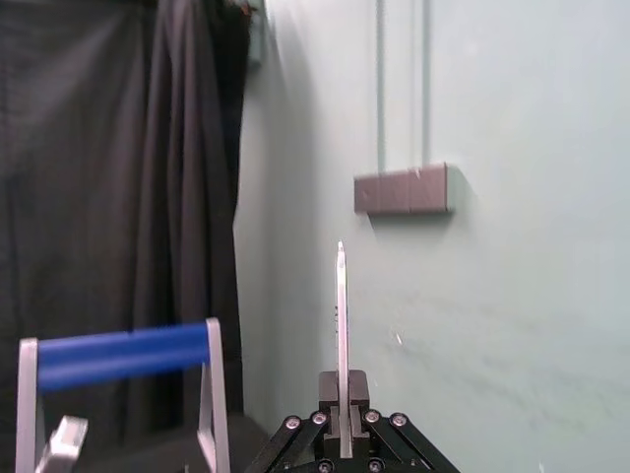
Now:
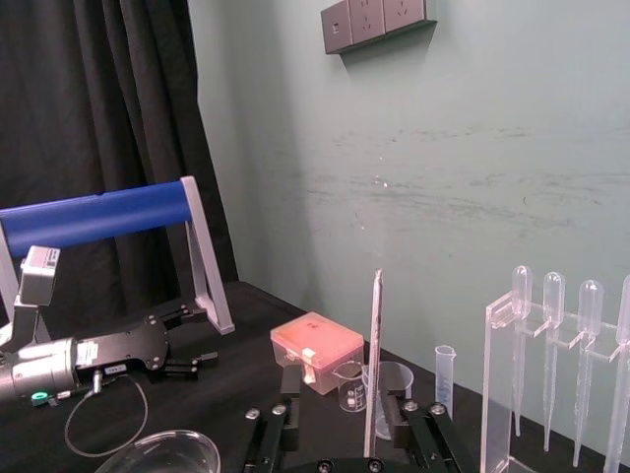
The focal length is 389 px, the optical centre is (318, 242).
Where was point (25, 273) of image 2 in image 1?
[54, 452]
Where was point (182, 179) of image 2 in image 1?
[207, 322]
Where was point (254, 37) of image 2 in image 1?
[293, 182]
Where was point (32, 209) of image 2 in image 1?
[68, 344]
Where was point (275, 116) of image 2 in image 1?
[302, 251]
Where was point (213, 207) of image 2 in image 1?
[230, 333]
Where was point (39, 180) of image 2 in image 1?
[77, 283]
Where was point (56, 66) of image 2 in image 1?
[118, 189]
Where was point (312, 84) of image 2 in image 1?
[339, 233]
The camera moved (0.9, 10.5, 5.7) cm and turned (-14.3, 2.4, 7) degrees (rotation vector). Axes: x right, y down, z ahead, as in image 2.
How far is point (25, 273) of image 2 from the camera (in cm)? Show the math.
Same point in image 1: (54, 452)
Lens distortion: small
Without the rotation = (54, 452) rotated by (14.3, -2.4, -7) degrees = (79, 371)
Parallax in y = 371 - 273 = 98 px
Pixels from centre = 371 - 242 = 129 px
Depth = (focal length * move down - pixels from centre * move ahead) / parallax = (389 * 10.5 - 129 * 5.7) / 98 = (4084.5 - 735.3) / 98 = 3349.2 / 98 = 34.2 cm
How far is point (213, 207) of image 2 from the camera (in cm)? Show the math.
Same point in image 1: (230, 333)
Lens distortion: small
Without the rotation = (230, 333) rotated by (14.3, -2.4, -7) degrees = (221, 246)
Parallax in y = 246 - 207 = 39 px
Pixels from centre = 246 - 242 = 4 px
Depth = (focal length * move down - pixels from centre * move ahead) / parallax = (389 * 10.5 - 4 * 5.7) / 39 = (4084.5 - 22.8) / 39 = 4061.7 / 39 = 104.1 cm
